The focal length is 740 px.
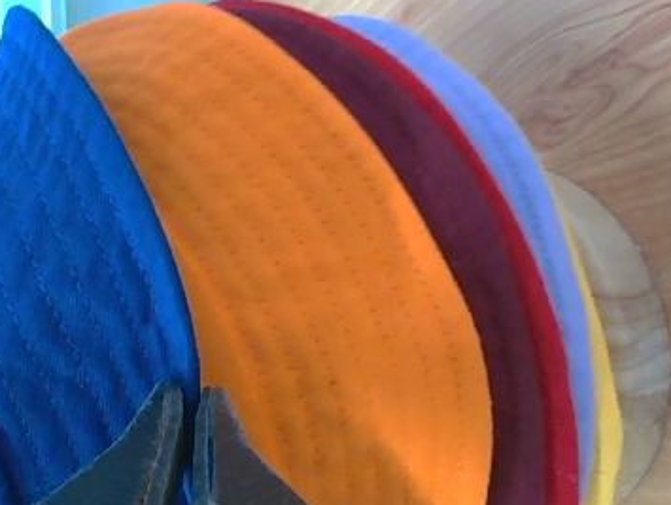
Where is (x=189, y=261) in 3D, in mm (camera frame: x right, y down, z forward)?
(-33, 2, 165)

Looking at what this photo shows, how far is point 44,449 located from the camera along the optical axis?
15.6cm

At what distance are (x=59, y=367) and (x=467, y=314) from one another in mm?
98

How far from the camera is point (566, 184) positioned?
0.293 meters

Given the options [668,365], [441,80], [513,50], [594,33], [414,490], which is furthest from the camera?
[513,50]

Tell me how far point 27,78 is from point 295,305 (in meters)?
0.092

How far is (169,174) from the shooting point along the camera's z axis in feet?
0.576

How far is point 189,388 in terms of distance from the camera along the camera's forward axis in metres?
0.138

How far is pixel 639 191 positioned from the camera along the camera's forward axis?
0.273 meters

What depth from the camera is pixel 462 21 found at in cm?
34.4

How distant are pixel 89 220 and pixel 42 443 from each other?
0.171 feet

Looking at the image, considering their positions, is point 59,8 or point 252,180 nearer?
point 252,180

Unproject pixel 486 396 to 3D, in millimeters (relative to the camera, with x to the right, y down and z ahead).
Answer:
(36, 35, 183)

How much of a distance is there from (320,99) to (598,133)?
13.8 centimetres

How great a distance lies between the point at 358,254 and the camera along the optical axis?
0.588 feet

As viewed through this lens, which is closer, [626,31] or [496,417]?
[496,417]

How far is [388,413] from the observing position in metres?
0.172

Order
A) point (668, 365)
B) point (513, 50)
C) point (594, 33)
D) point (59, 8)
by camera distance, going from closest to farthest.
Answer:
point (668, 365) → point (594, 33) → point (513, 50) → point (59, 8)

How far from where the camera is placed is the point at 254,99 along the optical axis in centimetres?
18.8

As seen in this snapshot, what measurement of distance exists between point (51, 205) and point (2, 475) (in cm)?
6.5

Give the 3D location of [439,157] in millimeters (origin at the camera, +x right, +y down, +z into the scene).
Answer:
(26, -24, 197)

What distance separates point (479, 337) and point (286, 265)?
2.07 inches
